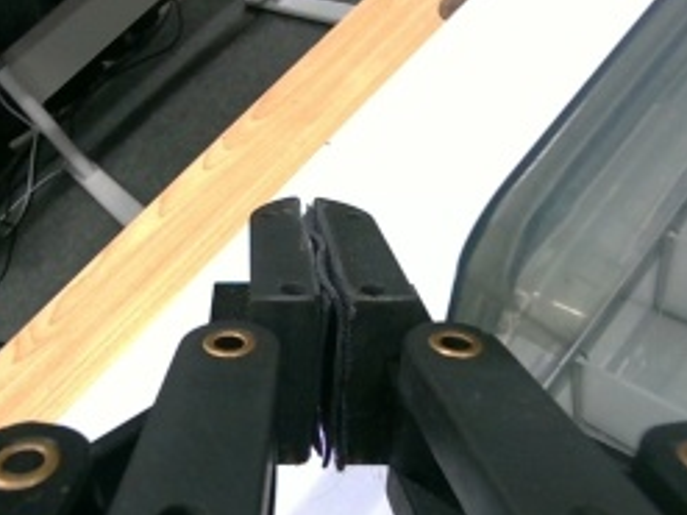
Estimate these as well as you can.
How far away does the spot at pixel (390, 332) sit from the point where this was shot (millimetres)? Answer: The camera is 85 millimetres from the spot at pixel (390, 332).
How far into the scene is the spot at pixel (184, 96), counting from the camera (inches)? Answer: Looks like 66.9 inches.
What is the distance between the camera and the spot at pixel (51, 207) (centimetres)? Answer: 159.9 centimetres from the camera.
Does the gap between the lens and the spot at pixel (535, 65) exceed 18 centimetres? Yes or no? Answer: yes
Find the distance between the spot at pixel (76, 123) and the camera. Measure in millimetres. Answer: 1804 millimetres, roughly.
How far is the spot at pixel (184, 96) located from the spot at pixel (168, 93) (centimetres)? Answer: 7.9 centimetres
